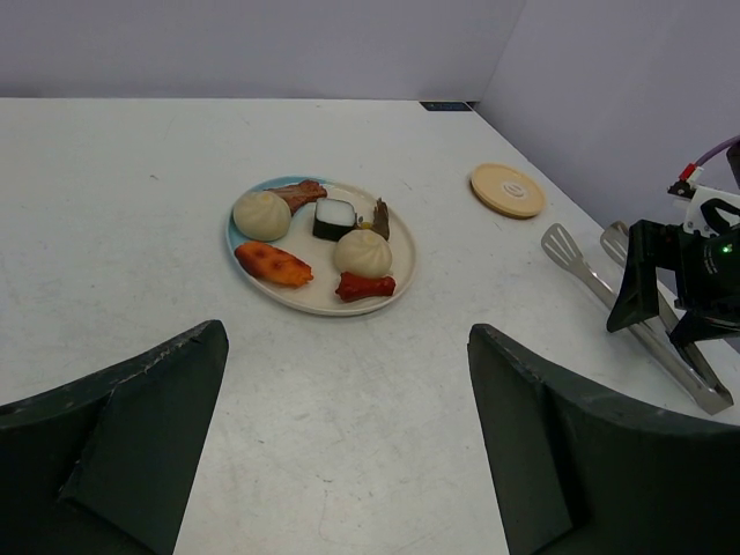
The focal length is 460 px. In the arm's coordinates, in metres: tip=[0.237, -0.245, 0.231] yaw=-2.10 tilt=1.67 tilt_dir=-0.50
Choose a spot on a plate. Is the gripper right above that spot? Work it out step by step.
Plate: pixel (317, 297)
Going straight down, the gripper lands at: (261, 533)
Error right in the picture ≈ 0.019 m
Error up in the picture ≈ 0.208 m
Picture right, in the arm's axes = (cos(yaw), sin(yaw)) = (cos(-2.10), sin(-2.10)) = (-0.505, -0.863)
Picture up, in the arm's axes = (-sin(yaw), cos(yaw)) = (0.863, -0.505)
Move = error right × picture right + error up × picture up = 0.019 × (-0.505, -0.863) + 0.208 × (0.863, -0.505) = (0.170, -0.121) m
Target = tip + move = (0.237, -0.245) + (0.170, -0.121) = (0.407, -0.366) m
Length of the move = √(0.170² + (-0.121)²) = 0.209 m
Lined up (within 0.02 m)? 0.209 ≥ 0.02, so no
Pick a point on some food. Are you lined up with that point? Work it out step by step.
Food: pixel (263, 260)
Going straight down, the gripper lands at: (261, 533)
Error right in the picture ≈ -0.038 m
Error up in the picture ≈ 0.221 m
Picture right, in the arm's axes = (cos(yaw), sin(yaw)) = (cos(-2.10), sin(-2.10)) = (-0.505, -0.863)
Picture up, in the arm's axes = (-sin(yaw), cos(yaw)) = (0.863, -0.505)
Move = error right × picture right + error up × picture up = -0.038 × (-0.505, -0.863) + 0.221 × (0.863, -0.505) = (0.210, -0.079) m
Target = tip + move = (0.237, -0.245) + (0.210, -0.079) = (0.447, -0.324) m
Length of the move = √(0.210² + (-0.079)²) = 0.224 m
Lined up (within 0.02 m)? 0.224 ≥ 0.02, so no
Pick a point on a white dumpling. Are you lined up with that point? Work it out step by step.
White dumpling: pixel (260, 213)
Going straight down, the gripper lands at: (261, 533)
Error right in the picture ≈ -0.050 m
Error up in the picture ≈ 0.274 m
Picture right, in the arm's axes = (cos(yaw), sin(yaw)) = (cos(-2.10), sin(-2.10)) = (-0.505, -0.863)
Picture up, in the arm's axes = (-sin(yaw), cos(yaw)) = (0.863, -0.505)
Move = error right × picture right + error up × picture up = -0.050 × (-0.505, -0.863) + 0.274 × (0.863, -0.505) = (0.262, -0.095) m
Target = tip + move = (0.237, -0.245) + (0.262, -0.095) = (0.499, -0.340) m
Length of the move = √(0.262² + (-0.095)²) = 0.279 m
Lined up (within 0.02 m)? 0.279 ≥ 0.02, so no
